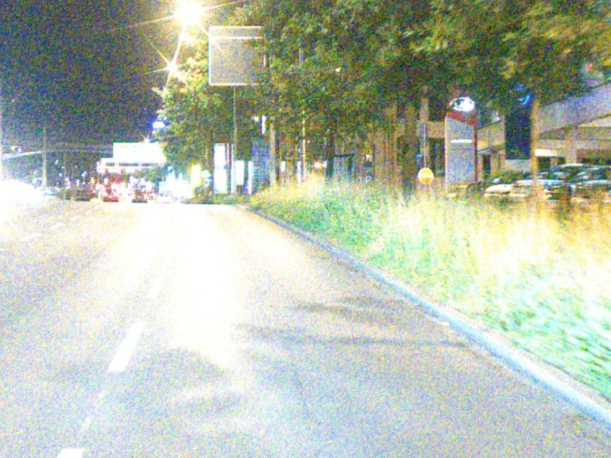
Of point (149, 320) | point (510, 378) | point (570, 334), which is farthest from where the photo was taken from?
point (149, 320)

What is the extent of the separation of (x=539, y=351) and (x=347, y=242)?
15161 mm

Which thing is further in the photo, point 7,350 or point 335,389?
point 7,350

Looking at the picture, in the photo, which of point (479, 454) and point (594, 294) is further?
point (594, 294)

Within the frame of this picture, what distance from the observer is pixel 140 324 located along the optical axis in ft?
42.1

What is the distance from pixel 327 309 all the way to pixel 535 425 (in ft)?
22.1

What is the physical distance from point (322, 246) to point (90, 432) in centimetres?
1978

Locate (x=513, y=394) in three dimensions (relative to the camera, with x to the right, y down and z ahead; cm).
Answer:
(146, 110, 913)

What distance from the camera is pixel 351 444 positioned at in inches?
287

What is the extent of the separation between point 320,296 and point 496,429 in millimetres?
8789

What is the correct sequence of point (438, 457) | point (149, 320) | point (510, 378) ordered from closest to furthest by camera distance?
1. point (438, 457)
2. point (510, 378)
3. point (149, 320)

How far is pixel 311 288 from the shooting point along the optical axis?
17.3 meters

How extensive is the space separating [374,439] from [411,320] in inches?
245

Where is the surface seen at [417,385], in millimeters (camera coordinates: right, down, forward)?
(820, 1091, 9508)

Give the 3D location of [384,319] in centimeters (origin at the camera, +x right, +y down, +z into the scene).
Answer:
(84, 92, 1370)

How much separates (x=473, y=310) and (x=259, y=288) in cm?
433

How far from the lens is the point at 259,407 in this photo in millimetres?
8467

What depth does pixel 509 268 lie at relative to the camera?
12.2 meters

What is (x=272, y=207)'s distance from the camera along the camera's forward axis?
4580cm

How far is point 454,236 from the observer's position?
18.3m

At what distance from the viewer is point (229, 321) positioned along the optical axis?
43.9 feet

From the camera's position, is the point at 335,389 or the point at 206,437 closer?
the point at 206,437

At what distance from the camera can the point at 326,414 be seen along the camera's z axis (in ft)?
26.9
